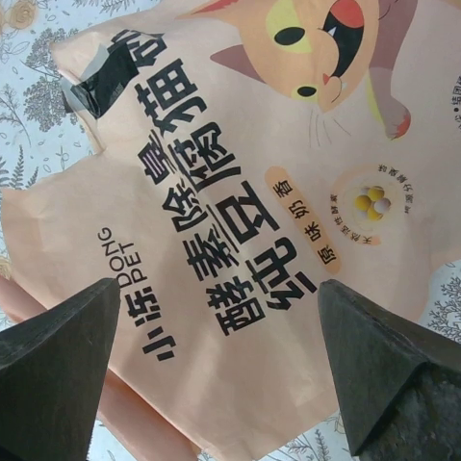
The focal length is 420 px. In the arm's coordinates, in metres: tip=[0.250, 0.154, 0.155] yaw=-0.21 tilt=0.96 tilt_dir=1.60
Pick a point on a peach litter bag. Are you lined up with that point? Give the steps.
Peach litter bag: at (290, 173)
Going straight down, the gripper lands at: (247, 280)
Offset right in the image: about 0.018 m
Offset up in the image: about 0.048 m
Image right, in the arm's axes = (cos(yaw), sin(yaw)) = (cos(-0.21), sin(-0.21)) = (0.978, -0.208)
Image up, in the arm's axes = (-sin(yaw), cos(yaw)) = (0.208, 0.978)
Move = offset right * image right + offset up * image up = 0.018 * (0.978, -0.208) + 0.048 * (0.208, 0.978) = (0.028, 0.043) m
Goal = tip + move = (0.250, 0.154) + (0.028, 0.043) = (0.278, 0.197) m
Length of the move = sqrt(0.028^2 + 0.043^2) = 0.051 m
Lined up (within 0.02 m)? 0.051 >= 0.02, so no
